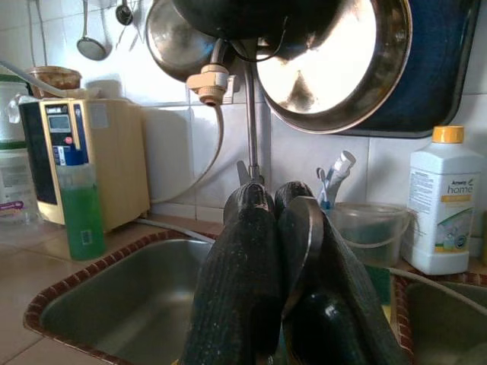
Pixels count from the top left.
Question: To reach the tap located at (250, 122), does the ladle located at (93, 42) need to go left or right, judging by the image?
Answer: right

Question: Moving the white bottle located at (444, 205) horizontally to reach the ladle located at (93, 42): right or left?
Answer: left

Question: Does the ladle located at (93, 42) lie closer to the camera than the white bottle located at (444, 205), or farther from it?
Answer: farther

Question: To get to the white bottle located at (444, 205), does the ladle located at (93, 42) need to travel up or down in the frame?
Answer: down

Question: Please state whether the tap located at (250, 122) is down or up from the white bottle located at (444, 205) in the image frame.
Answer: up

